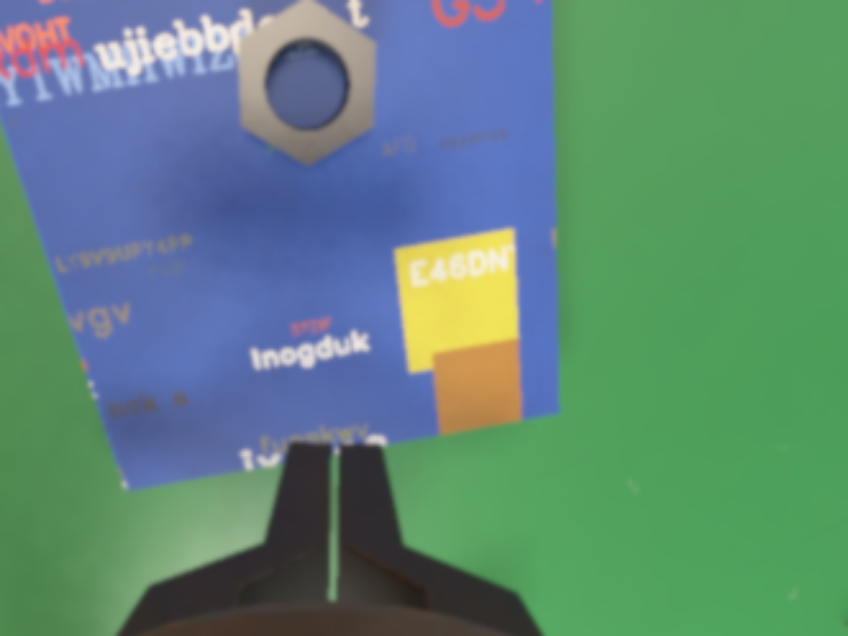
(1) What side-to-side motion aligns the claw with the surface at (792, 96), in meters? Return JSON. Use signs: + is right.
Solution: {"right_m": 0.13}
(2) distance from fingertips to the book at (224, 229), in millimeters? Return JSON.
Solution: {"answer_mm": 91}
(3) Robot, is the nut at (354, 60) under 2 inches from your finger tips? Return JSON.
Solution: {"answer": false}
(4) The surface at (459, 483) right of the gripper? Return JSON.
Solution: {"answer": true}
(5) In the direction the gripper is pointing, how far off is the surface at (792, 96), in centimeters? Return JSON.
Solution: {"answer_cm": 12}
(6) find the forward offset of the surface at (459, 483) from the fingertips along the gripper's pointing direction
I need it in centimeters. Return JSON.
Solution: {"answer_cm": 9}
